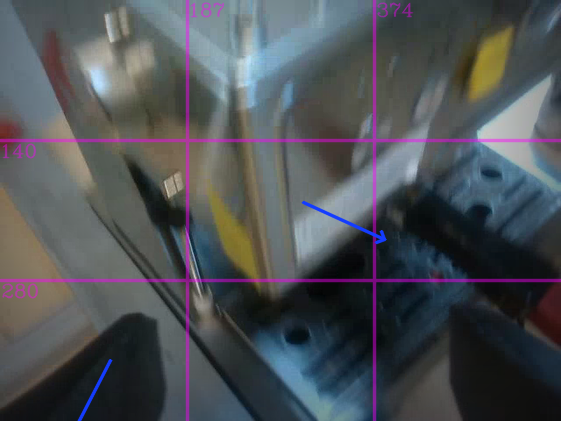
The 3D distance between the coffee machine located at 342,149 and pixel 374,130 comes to 1.5 centimeters.
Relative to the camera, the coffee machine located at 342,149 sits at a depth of 17.0 centimeters.
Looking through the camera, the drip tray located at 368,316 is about 38.3 centimeters away.
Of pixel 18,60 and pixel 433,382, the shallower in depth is pixel 433,382.
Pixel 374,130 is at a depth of 17.7 centimeters.
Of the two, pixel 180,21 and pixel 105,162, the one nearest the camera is pixel 180,21.
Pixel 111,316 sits 40.2 centimeters from the camera.
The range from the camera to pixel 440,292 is 39.0 centimeters.
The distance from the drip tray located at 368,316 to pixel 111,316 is 19.1 centimeters.
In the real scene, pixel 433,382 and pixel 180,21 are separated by 34.8 centimeters, point to point.
